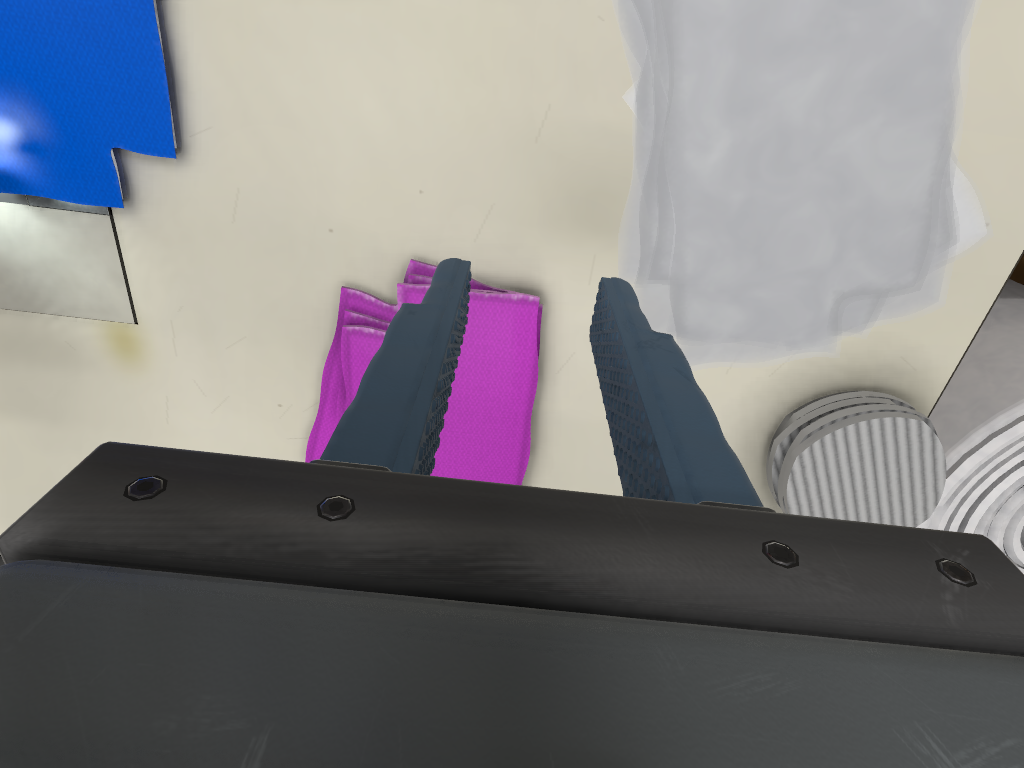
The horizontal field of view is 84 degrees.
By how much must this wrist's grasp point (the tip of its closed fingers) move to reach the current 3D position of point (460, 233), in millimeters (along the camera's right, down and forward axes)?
(-38, -60, 135)

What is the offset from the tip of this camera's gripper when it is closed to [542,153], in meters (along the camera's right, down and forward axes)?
(0.010, -0.099, 0.112)

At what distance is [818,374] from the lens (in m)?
0.383

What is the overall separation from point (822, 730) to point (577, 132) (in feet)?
1.018

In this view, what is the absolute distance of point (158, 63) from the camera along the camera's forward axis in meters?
0.292

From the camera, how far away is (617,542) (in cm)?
7.3

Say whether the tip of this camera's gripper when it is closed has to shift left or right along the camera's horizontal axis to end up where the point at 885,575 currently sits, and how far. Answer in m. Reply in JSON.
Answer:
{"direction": "right", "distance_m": 0.041}

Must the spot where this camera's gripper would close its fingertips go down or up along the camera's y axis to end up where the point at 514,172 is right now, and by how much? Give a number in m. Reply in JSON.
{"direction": "up", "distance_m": 0.090}

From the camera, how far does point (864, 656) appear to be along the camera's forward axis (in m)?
0.062

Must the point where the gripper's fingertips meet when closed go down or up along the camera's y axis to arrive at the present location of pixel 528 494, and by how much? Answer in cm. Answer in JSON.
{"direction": "down", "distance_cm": 4.6}

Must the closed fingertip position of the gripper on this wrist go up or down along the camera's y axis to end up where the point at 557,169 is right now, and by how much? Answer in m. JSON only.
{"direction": "up", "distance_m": 0.092}

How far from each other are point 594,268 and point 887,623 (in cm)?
30.0

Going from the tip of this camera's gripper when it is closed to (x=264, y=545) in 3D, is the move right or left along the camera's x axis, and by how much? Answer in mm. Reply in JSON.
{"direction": "left", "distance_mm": 36}

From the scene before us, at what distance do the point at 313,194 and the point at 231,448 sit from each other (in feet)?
0.683

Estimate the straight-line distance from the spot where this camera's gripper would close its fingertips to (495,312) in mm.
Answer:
144

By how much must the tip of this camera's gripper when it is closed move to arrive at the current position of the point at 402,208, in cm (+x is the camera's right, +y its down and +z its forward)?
(-7.2, -7.3, 12.9)

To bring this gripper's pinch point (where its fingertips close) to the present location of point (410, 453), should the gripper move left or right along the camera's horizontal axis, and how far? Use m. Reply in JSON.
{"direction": "left", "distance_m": 0.026}

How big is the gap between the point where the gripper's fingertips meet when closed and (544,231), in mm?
147

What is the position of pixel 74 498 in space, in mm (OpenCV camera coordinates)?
(-53, 14, 69)

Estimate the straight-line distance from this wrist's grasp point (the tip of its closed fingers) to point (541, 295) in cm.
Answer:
15.6
